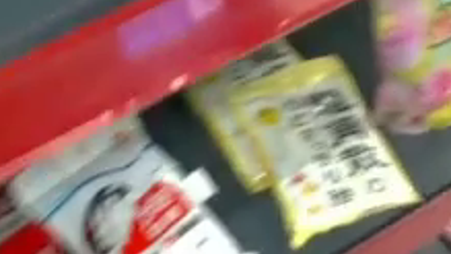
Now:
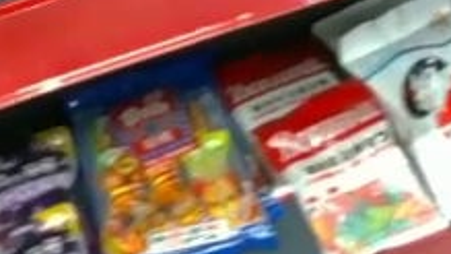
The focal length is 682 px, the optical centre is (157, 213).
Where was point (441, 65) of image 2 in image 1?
[123, 192]
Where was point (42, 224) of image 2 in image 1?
out of view
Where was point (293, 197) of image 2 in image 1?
out of view
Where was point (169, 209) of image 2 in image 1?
out of view
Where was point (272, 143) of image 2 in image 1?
out of view
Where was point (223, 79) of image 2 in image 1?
out of view
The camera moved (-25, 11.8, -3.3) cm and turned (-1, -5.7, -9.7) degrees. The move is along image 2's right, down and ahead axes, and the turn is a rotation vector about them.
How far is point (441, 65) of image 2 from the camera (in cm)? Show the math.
Match in image 1: (123, 192)
Lens distortion: small
Without the rotation = (123, 192) rotated by (1, 5.7, 9.7) degrees = (196, 180)
Disparity in x = 196 − 441 = -245 px
Pixels from centre = 196 − 157 = 39 px
Depth = (focal length × move right − pixels from centre × move ahead) / disparity = (682 × (-25) − 39 × (-3.3)) / (-245) = (-17050 − (-128.7)) / (-245) = -16921.3 / (-245) = 69.1 cm
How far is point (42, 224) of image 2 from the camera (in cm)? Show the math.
Match in image 1: out of view, so can't triangulate
Depth ≈ 68.6 cm
